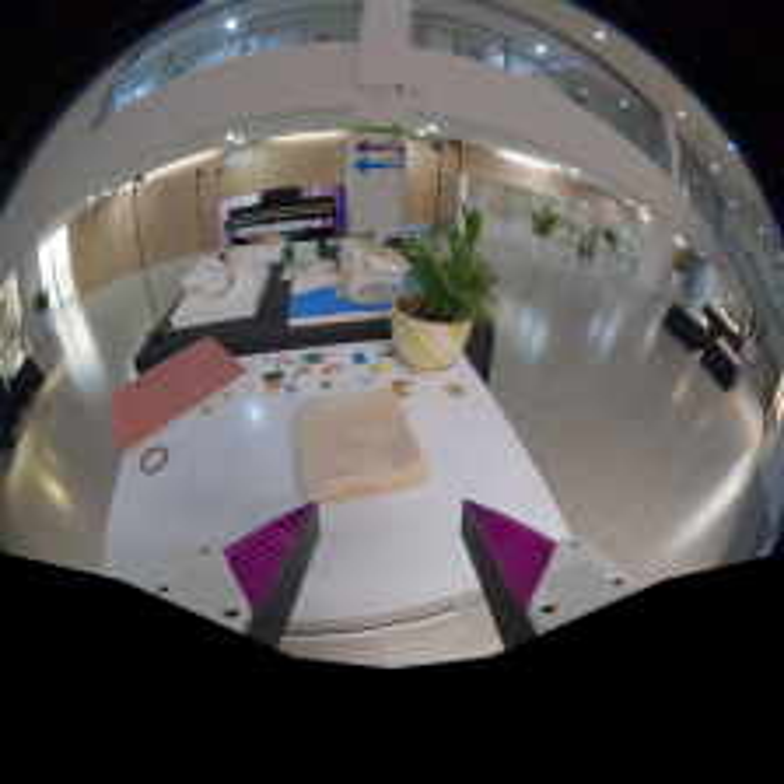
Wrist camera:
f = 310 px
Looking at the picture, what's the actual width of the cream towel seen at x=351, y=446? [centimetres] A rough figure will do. It measures about 19 centimetres.
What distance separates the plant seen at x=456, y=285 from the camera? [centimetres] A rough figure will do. 55 centimetres or so.
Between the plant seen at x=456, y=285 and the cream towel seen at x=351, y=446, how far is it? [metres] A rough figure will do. Just about 0.35 metres.
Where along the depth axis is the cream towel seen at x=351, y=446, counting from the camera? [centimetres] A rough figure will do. Close to 50 centimetres.
